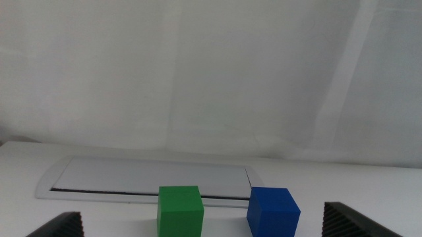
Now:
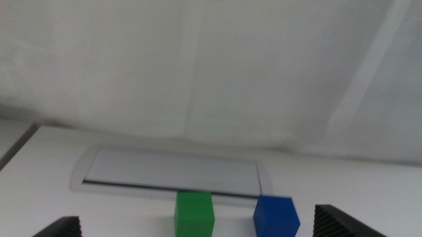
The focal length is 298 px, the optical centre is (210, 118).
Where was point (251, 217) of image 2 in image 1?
[244, 217]
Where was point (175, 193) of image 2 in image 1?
[157, 194]
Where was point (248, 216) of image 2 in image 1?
[241, 216]
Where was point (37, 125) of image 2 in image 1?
[3, 141]
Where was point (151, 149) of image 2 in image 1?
[130, 159]
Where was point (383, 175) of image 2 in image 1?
[378, 174]
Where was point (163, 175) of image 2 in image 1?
[144, 181]
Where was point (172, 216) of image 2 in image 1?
[154, 219]
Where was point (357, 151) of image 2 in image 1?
[347, 153]
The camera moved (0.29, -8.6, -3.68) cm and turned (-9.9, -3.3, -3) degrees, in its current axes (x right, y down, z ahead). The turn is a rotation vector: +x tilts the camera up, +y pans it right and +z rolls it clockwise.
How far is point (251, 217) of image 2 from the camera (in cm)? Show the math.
Same point in image 1: (244, 217)
Lens distortion: small
With the camera's turn undone = (244, 217) rotated by (9.9, 3.3, 3) degrees = (256, 165)
Shift in y = 165 − 217 = -52 px
Pixels from centre = 165 − 118 = 47 px
Depth = (focal length × move down − pixels from centre × move ahead) / shift = (298 × (-8.6) − 47 × (-3.68)) / (-52) = (-2562.8 − (-172.96)) / (-52) = -2389.84 / (-52) = 46.0 cm
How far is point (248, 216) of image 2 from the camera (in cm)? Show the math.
Same point in image 1: (241, 216)
Lens distortion: small
With the camera's turn undone = (241, 216) rotated by (9.9, 3.3, 3) degrees = (253, 164)
Shift in y = 164 − 216 = -52 px
Pixels from centre = 164 − 118 = 46 px
Depth = (focal length × move down − pixels from centre × move ahead) / shift = (298 × (-8.6) − 46 × (-3.68)) / (-52) = (-2562.8 − (-169.28)) / (-52) = -2393.52 / (-52) = 46.0 cm
